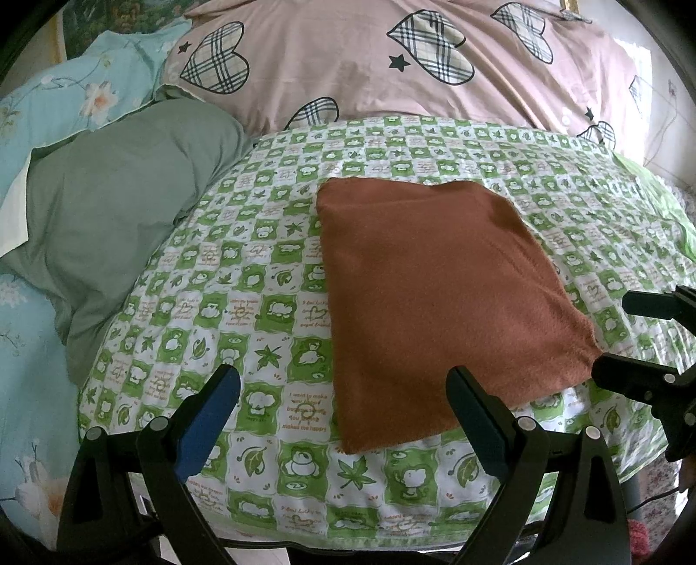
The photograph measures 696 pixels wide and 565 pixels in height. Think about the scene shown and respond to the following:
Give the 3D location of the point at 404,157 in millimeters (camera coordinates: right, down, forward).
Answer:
(112, -245, 437)

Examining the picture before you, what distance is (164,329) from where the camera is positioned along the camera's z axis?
275mm

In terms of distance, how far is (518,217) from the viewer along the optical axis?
249mm

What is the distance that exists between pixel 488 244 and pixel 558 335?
115 millimetres

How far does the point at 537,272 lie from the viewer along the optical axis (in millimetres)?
212

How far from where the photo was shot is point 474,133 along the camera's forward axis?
47.5 centimetres

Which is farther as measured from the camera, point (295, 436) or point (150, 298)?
point (150, 298)

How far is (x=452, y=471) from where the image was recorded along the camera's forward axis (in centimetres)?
14.9

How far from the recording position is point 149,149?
0.33m

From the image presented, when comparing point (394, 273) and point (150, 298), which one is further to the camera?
point (150, 298)

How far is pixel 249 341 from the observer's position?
0.822ft

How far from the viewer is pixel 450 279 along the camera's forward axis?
0.22 metres

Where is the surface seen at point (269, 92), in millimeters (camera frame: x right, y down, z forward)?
(-171, -457, 476)

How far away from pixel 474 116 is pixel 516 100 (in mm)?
130

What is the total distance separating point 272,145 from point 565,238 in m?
0.59

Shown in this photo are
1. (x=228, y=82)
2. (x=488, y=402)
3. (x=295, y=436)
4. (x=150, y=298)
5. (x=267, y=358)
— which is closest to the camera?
(x=488, y=402)

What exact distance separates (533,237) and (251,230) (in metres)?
0.37

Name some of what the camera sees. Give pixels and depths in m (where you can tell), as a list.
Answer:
- grey-green pillow [109,226]
- rust-brown cloth [435,296]: 0.216 m
- green-and-white checked sheet [244,304]: 0.283 m
